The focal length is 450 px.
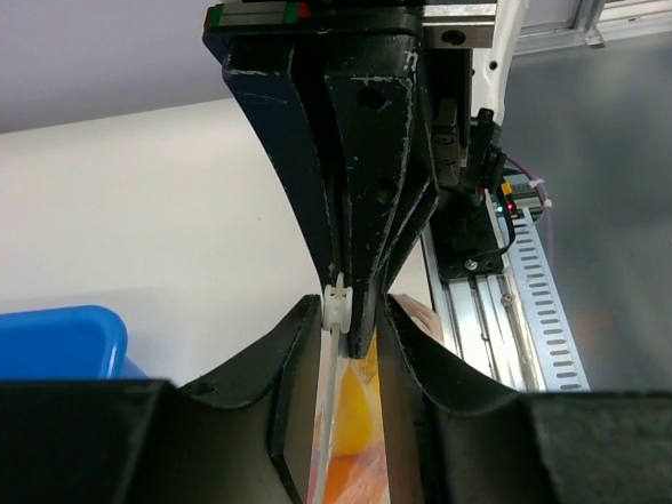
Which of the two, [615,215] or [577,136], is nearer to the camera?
[615,215]

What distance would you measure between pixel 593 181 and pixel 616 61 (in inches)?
8.93

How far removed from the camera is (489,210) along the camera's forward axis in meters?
0.513

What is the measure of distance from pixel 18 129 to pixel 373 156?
2.898ft

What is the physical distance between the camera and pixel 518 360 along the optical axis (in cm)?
43.5

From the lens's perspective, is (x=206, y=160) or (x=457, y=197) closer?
(x=457, y=197)

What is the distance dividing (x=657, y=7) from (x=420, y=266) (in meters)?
0.571

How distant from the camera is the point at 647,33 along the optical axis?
2.087ft

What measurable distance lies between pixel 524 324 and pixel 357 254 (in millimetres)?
358

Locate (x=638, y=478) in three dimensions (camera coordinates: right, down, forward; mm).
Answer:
(20, 15, 30)

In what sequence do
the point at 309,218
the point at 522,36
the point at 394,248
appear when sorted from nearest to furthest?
the point at 309,218
the point at 394,248
the point at 522,36

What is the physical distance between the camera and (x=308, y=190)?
0.477 ft

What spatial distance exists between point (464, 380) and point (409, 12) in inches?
3.52

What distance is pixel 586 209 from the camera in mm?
507

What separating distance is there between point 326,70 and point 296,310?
65mm

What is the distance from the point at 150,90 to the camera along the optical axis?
72.4cm

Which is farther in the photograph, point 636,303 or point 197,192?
point 197,192

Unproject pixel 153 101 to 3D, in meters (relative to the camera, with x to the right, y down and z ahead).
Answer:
(-0.304, -0.251, 0.742)

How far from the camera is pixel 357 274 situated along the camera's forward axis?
0.512 ft

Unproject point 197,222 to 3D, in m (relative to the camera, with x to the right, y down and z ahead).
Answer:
(-0.181, -0.039, 0.584)

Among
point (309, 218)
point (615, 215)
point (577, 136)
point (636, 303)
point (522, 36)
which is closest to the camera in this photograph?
point (309, 218)

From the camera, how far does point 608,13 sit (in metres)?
0.664

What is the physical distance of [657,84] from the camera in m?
0.586
